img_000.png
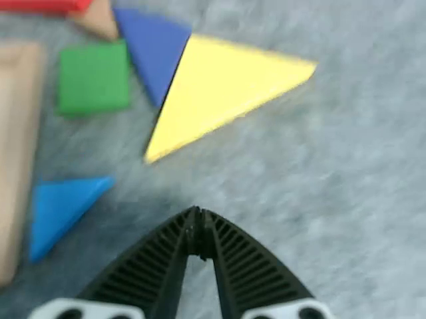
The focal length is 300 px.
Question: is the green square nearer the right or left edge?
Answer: left

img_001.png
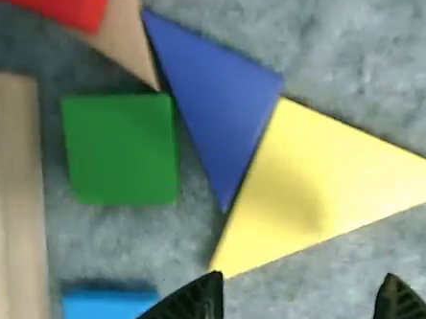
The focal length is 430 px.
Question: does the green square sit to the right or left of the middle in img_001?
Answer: left

